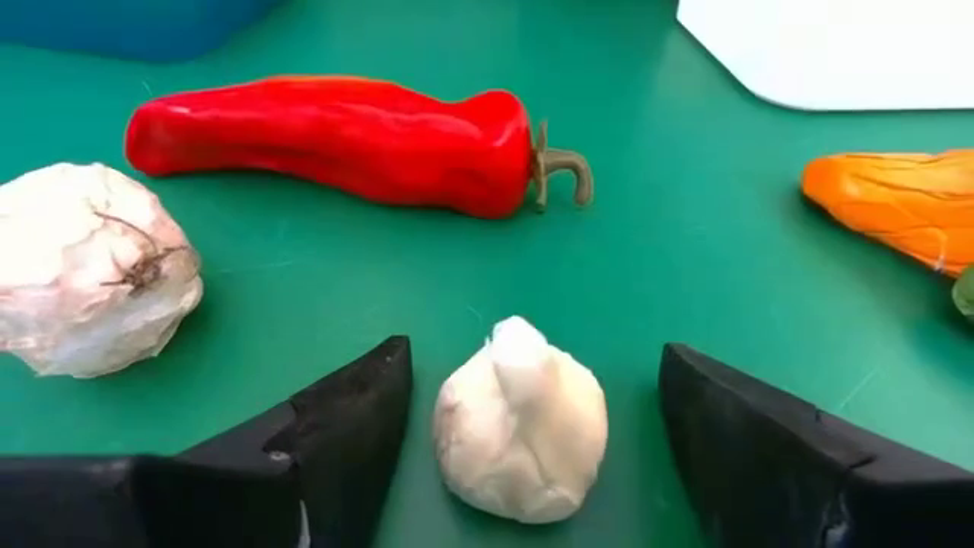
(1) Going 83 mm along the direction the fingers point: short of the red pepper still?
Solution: No
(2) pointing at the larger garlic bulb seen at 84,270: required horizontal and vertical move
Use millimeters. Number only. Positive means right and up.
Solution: [-84, +26]
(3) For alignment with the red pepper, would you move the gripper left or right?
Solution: left
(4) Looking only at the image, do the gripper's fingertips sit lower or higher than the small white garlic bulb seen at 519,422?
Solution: Higher
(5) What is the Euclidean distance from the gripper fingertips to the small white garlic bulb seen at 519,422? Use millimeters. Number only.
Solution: 33
